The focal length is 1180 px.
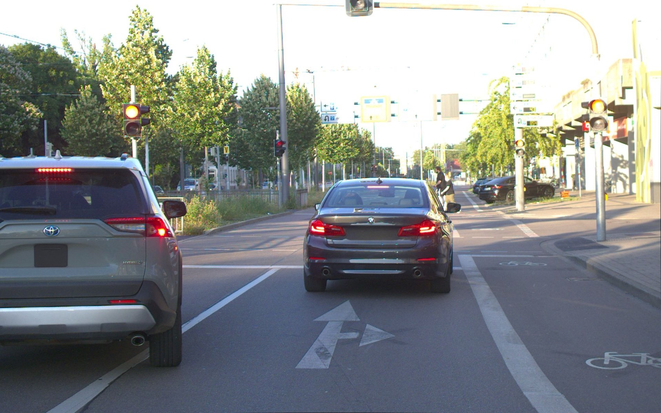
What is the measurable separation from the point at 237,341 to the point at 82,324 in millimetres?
2726

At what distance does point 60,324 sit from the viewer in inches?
318

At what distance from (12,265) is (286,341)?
126 inches

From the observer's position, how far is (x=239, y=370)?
9.18 metres

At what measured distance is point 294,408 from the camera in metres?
7.62

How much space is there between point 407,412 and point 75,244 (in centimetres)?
257

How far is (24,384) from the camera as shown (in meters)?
8.49

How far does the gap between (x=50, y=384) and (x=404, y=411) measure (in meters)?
2.59

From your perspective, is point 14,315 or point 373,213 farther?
point 373,213

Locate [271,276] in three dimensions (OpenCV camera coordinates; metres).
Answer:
(-0.83, 1.08, 17.25)

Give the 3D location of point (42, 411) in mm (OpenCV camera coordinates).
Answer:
(-1823, 1325, 7515)

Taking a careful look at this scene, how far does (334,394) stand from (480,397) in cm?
100

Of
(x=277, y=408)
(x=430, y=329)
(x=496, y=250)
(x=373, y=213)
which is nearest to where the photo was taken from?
(x=277, y=408)

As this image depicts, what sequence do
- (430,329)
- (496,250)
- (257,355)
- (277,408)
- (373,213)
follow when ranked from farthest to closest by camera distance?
(496,250) → (373,213) → (430,329) → (257,355) → (277,408)

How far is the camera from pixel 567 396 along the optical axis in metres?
8.02

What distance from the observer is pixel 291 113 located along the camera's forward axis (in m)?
61.2

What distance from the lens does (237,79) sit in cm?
4460

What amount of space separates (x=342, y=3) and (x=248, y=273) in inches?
412

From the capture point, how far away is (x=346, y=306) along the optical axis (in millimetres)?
13378

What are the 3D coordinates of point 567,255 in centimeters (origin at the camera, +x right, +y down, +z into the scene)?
(438, 98, 2164)

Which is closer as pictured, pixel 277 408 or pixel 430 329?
pixel 277 408

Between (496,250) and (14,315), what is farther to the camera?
(496,250)

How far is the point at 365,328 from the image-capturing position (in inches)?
456
